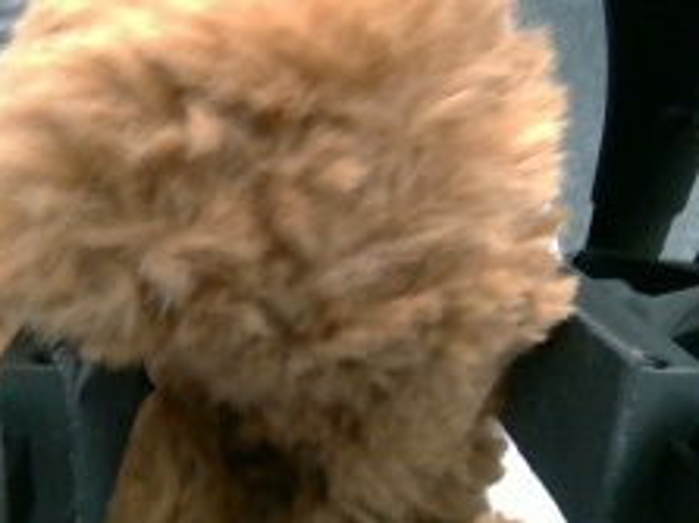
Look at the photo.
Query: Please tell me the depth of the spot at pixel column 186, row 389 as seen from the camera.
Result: 90 millimetres, roughly.
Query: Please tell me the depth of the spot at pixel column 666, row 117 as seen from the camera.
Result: 424 millimetres, roughly.
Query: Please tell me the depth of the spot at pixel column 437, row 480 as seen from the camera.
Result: 95 millimetres, roughly.
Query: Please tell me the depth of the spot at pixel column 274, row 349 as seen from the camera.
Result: 81 millimetres, roughly.
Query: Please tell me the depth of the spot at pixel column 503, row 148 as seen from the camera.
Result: 84 millimetres, roughly.
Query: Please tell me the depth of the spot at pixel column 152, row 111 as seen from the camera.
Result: 70 millimetres, roughly.
